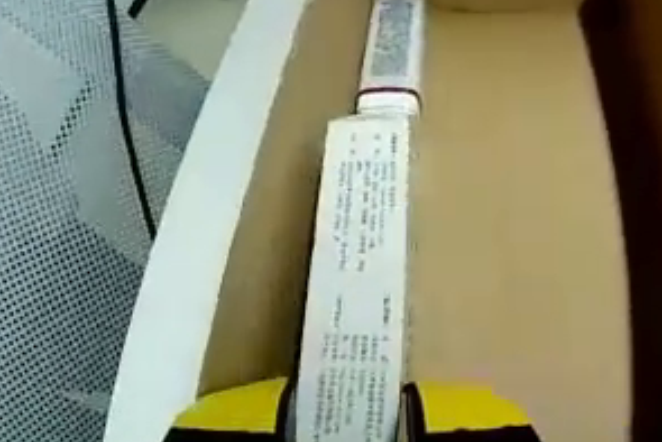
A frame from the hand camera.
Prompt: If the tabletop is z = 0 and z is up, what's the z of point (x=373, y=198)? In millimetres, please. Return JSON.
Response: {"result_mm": 67}

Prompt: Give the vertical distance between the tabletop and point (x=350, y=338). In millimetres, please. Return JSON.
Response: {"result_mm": 67}

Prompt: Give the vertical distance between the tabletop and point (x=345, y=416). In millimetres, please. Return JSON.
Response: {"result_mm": 67}

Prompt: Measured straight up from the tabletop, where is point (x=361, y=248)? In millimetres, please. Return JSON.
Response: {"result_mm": 67}

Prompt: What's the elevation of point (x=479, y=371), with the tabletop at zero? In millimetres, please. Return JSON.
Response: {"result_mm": 0}

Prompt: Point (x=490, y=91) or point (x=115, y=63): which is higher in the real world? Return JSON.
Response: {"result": "point (x=115, y=63)"}

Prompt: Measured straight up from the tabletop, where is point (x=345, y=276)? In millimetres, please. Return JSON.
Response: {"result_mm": 67}

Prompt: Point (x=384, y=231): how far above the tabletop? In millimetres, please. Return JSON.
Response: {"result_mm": 67}

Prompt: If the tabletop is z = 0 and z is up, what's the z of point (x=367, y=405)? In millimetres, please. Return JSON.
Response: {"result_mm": 67}

